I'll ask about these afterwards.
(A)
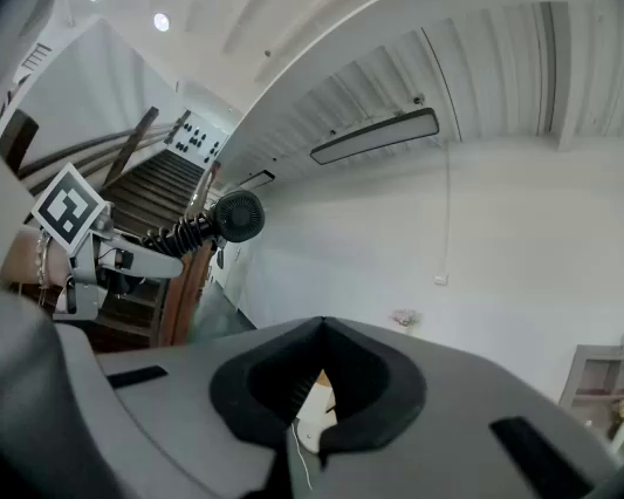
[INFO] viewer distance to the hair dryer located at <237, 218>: 0.24 m
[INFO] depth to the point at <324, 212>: 2.33 m
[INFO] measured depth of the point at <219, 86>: 2.64 m
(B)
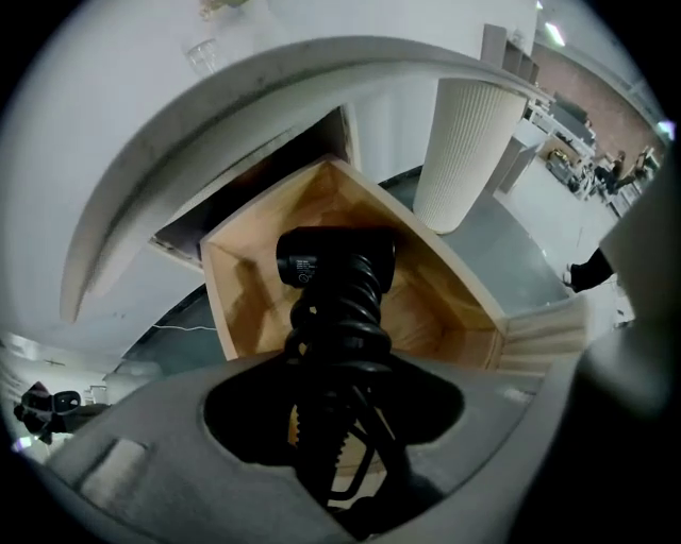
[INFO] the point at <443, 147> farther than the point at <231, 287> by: 0.24 m
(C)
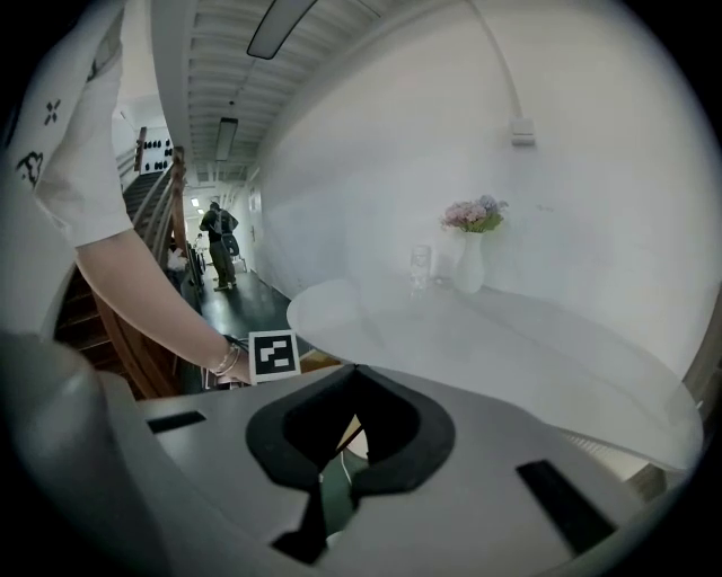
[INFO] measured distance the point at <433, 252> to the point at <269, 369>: 0.72 m
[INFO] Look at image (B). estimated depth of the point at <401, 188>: 0.89 m
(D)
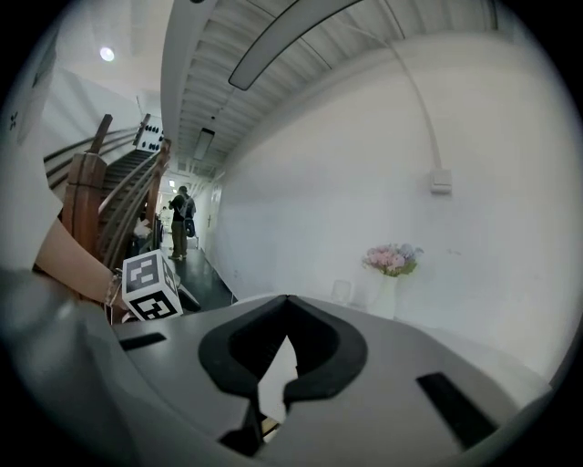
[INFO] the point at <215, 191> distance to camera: 3.32 m
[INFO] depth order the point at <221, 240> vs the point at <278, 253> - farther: The point at <221, 240>
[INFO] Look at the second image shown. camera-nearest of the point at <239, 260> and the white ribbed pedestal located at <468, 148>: The point at <239, 260>
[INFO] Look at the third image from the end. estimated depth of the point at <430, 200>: 0.64 m
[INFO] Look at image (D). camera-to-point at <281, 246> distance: 1.07 m
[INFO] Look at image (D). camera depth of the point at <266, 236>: 1.25 m
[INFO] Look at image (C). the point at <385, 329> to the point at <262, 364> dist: 0.25 m
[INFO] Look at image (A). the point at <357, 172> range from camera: 2.10 m
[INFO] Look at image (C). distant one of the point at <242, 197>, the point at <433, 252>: The point at <242, 197>
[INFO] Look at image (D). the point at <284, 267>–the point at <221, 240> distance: 1.78 m
